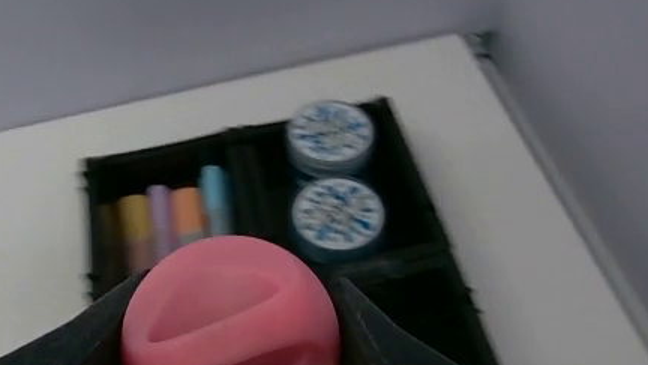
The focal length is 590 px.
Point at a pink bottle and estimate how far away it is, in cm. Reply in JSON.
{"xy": [230, 325], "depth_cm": 10.4}
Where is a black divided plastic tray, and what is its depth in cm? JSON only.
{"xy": [410, 278], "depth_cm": 37.9}
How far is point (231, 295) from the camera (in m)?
0.110
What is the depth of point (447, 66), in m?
0.578
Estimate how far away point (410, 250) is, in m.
0.383
